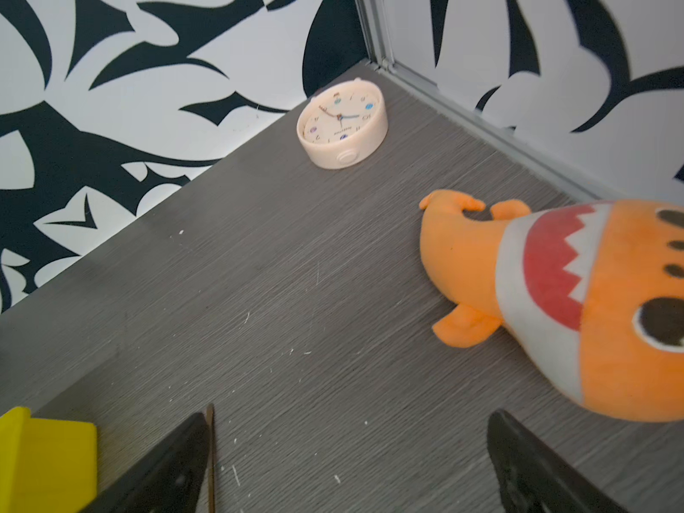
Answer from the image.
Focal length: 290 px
Would the orange plush toy appear on the left or right if this photo were shown unmirrored?
A: right
B: left
Answer:
A
Which half of the frame is the worse place to drop a tool that must not touch the orange plush toy, left or right?
A: left
B: right
Answer:
B
A list sorted from nearest to farthest from the camera puts the cream clock before the orange plush toy. Is that order wrong or correct?
A: wrong
B: correct
Answer:
A
Would the cream clock need a longer hook than the orange plush toy to pull it in to the camera?
A: no
B: yes
Answer:
B
